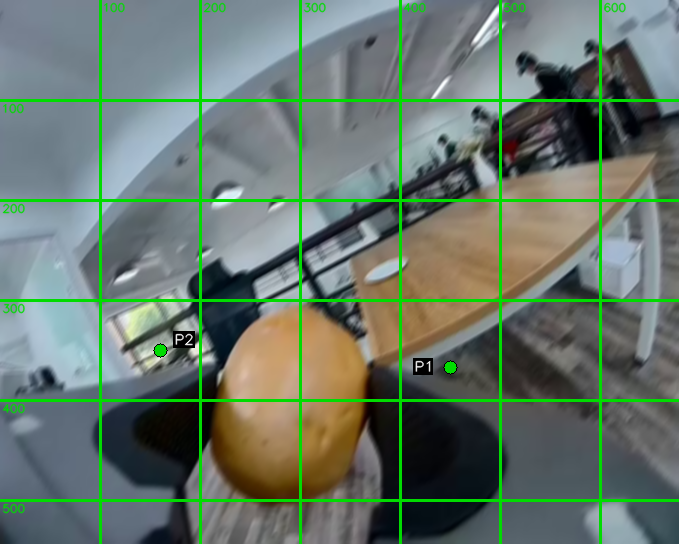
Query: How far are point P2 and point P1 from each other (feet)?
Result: Roughly 20.5 feet.
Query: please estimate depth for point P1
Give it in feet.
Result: Depth: 3.9 feet.
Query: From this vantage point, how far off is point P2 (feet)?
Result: 14.6 feet or so.
